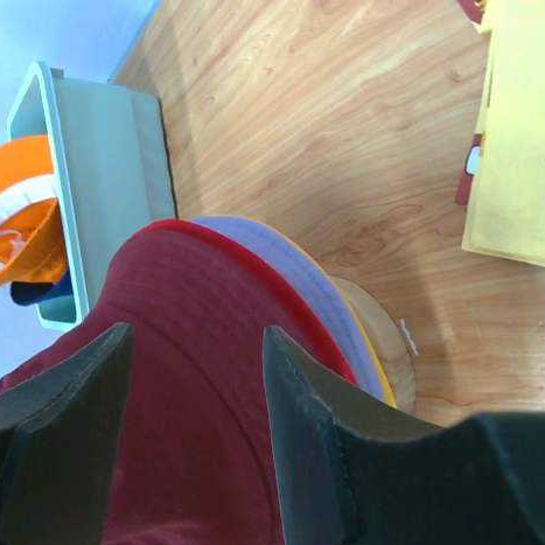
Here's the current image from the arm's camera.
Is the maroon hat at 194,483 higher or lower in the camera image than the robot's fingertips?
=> lower
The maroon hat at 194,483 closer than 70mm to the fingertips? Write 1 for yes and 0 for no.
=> 0
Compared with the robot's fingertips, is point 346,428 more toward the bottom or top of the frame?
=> bottom
